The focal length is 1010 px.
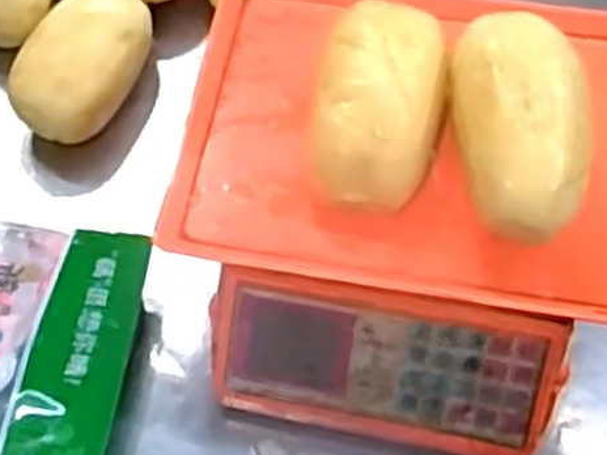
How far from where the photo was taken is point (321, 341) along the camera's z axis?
63.2cm

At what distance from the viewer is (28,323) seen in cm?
66.9

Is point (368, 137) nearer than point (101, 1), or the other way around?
point (368, 137)

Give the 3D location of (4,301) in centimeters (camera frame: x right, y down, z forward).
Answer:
(-20.3, 5.0, 67.7)

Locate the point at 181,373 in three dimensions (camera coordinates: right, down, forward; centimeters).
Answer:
(-8.5, 10.2, 70.1)

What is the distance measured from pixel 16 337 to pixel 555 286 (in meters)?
0.35

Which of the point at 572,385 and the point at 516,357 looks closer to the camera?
the point at 516,357

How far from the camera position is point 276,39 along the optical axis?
2.275ft

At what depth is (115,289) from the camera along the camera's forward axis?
675 millimetres

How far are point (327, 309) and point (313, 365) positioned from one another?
39 millimetres

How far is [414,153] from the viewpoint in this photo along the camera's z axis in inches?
23.40

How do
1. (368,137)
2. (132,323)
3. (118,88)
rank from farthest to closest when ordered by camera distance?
1. (118,88)
2. (132,323)
3. (368,137)

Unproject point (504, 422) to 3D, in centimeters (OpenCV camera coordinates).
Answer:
(12.4, 12.1, 63.0)

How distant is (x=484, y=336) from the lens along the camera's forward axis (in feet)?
2.03

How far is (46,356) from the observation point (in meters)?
0.66

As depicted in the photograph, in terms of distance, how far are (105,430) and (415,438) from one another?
0.20 m

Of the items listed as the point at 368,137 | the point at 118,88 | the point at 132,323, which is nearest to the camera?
the point at 368,137

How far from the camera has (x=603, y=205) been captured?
2.056ft

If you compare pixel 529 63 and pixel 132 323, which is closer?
pixel 529 63

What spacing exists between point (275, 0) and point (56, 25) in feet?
0.58

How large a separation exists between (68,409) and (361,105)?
26.5 cm

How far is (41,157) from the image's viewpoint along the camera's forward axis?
0.79 m

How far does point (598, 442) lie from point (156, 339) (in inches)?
12.19
